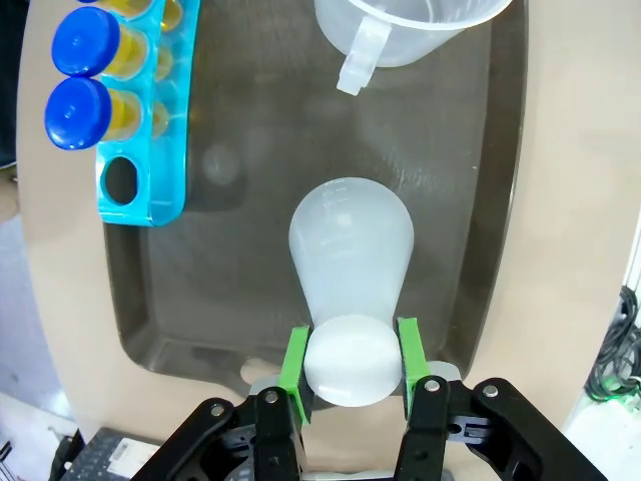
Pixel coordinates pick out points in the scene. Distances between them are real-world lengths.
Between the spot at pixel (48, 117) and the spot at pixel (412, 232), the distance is 21.9 cm.
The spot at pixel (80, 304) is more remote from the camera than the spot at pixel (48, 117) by 16.2 cm.
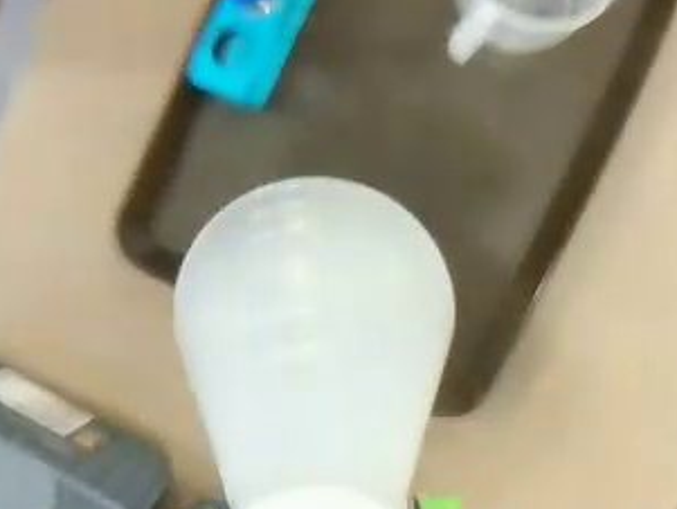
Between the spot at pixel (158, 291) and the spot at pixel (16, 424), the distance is 14.5 cm.
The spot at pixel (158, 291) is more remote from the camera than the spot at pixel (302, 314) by 40.5 cm.
